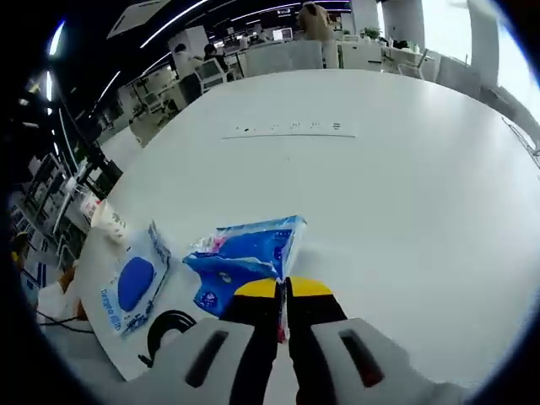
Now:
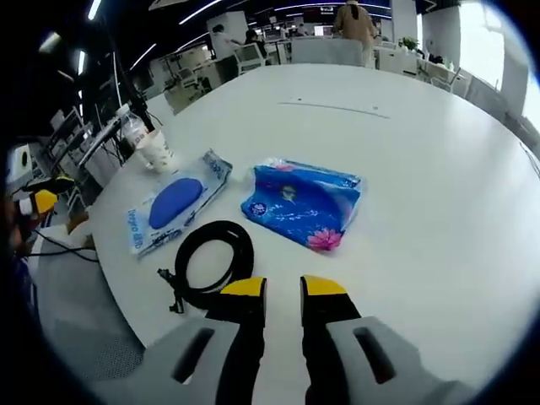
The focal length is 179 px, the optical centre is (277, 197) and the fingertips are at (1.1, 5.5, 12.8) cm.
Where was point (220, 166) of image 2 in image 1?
[161, 249]
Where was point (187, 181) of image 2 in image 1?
[140, 262]
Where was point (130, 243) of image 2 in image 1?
[111, 325]
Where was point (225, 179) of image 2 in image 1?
[168, 264]
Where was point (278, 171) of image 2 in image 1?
[207, 259]
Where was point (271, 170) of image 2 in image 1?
[202, 258]
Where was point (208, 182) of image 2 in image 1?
[156, 265]
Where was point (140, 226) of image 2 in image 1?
[114, 308]
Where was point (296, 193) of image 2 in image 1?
[230, 276]
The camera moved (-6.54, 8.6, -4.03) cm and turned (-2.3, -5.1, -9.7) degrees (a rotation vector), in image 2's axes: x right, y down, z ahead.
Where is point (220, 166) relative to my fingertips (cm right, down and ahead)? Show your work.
Same point in image 1: (161, 249)
Lens distortion: too large to triangulate
Estimated depth: about 26.1 cm
Right of the camera: about -8.7 cm
Down from the camera: about -4.8 cm
From the fingertips = (right, down, depth) - fingertips = (-8.7, -4.8, 26.1) - (1.1, 5.5, 12.8) = (-9.8, -10.3, 13.3) cm
Between the fingers? no
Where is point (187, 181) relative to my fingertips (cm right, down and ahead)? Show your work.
Same point in image 1: (140, 262)
Lens distortion: too large to triangulate
Estimated depth: about 27.6 cm
Right of the camera: about -15.3 cm
Down from the camera: about -2.7 cm
From the fingertips = (right, down, depth) - fingertips = (-15.3, -2.7, 27.6) - (1.1, 5.5, 12.8) = (-16.4, -8.2, 14.8) cm
Between the fingers? no
